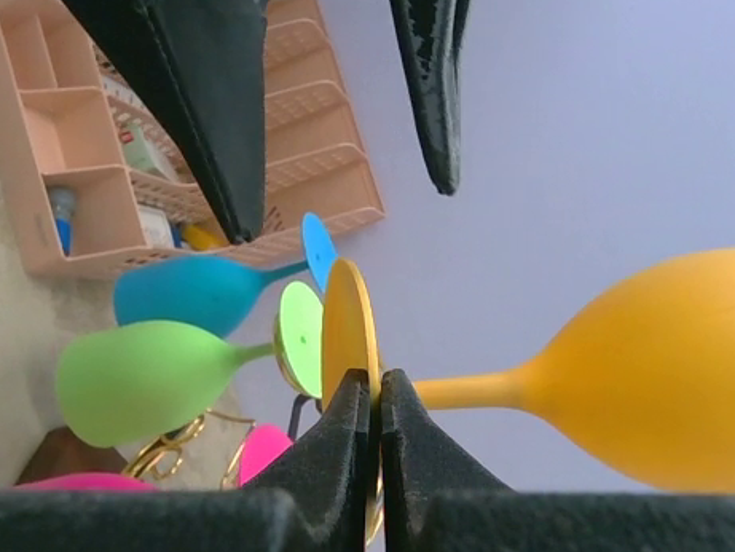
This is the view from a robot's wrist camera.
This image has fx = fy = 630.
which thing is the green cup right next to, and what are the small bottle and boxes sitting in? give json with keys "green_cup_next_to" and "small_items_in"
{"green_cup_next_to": "blue cup", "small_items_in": "peach plastic organizer"}
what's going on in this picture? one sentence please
a black gripper is closed on the round base of a yellow-orange stemmed cup, with blue, green and pink pieces, some gold curled wire and a peach plastic organizer around it.
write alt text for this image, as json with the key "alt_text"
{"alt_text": "sideways view of a black gripper pinching the foot of a yellow-orange goblet, with other colorful goblets and a peach storage organizer against a pale wall"}
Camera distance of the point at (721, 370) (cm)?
approx. 15.2 cm
